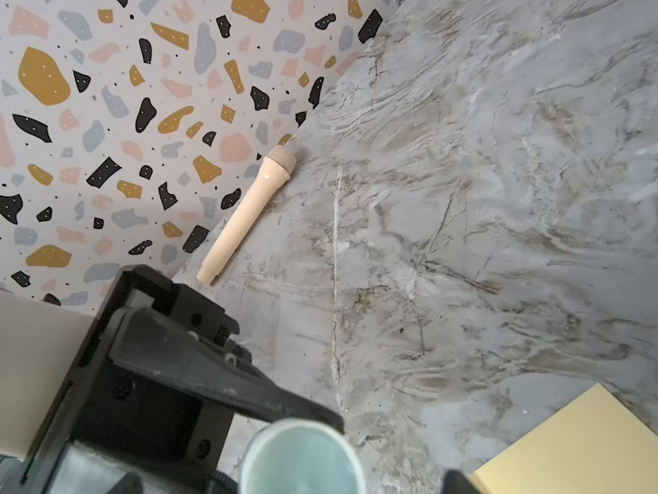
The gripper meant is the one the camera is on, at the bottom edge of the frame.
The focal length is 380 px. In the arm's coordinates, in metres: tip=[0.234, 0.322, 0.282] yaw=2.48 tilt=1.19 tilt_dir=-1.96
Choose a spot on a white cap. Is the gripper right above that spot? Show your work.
White cap: at (301, 493)
Where the gripper would land: (292, 493)
Error right in the picture ≈ 0.001 m
Error up in the picture ≈ 0.001 m
Picture right, in the arm's axes = (cos(yaw), sin(yaw)) = (cos(2.48), sin(2.48)) = (-0.789, 0.614)
Picture up, in the arm's axes = (-sin(yaw), cos(yaw)) = (-0.614, -0.789)
Move = error right × picture right + error up × picture up = 0.001 × (-0.789, 0.614) + 0.001 × (-0.614, -0.789) = (-0.001, 0.000) m
New position = tip + move = (0.234, 0.322) + (-0.001, 0.000) = (0.233, 0.322) m
Length of the move = √((-0.001)² + 0.000²) = 0.001 m
Lined up (within 0.02 m)? 0.001 < 0.02, so yes
